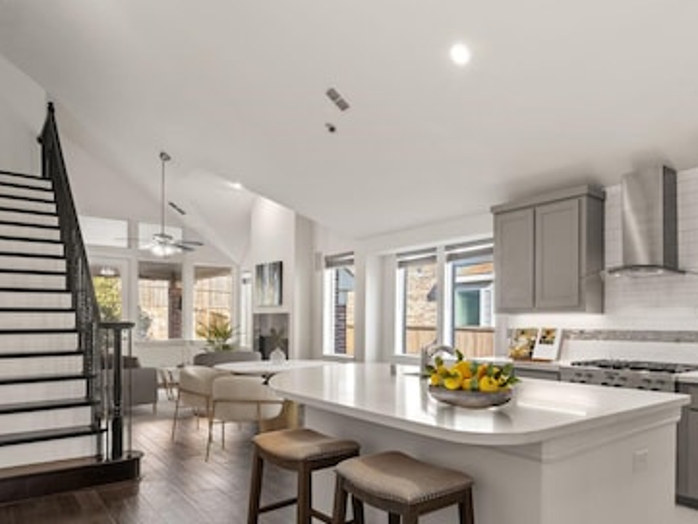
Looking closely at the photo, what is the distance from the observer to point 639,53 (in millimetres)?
3108

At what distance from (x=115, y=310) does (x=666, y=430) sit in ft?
29.7

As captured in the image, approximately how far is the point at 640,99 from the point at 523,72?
781mm

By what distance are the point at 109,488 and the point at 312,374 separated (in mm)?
1971

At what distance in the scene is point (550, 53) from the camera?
3.38m

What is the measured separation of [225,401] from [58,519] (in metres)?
1.53

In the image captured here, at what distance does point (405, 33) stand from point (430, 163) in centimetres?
140

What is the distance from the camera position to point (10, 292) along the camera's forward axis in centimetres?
546

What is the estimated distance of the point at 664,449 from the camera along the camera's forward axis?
6.78 feet

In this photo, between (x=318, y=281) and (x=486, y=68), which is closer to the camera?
(x=486, y=68)

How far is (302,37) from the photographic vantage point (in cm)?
424

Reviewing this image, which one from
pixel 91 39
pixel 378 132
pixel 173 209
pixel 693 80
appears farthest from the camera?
pixel 173 209

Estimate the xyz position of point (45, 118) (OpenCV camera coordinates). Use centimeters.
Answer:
(-409, -191, 853)

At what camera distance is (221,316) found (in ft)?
34.1

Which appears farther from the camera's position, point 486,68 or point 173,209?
point 173,209

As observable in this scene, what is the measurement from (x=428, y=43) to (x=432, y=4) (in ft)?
1.02

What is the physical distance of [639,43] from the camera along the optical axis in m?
3.05

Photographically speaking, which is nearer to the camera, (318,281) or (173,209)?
(318,281)

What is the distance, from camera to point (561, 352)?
14.9 feet

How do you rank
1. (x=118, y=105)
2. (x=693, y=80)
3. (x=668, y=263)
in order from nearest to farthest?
1. (x=693, y=80)
2. (x=668, y=263)
3. (x=118, y=105)

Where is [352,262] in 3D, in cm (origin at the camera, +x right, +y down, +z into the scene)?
(11, 3, 758)

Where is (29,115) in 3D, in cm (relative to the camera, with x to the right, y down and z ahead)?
(-428, -195, 852)

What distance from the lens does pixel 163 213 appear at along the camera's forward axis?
9478mm
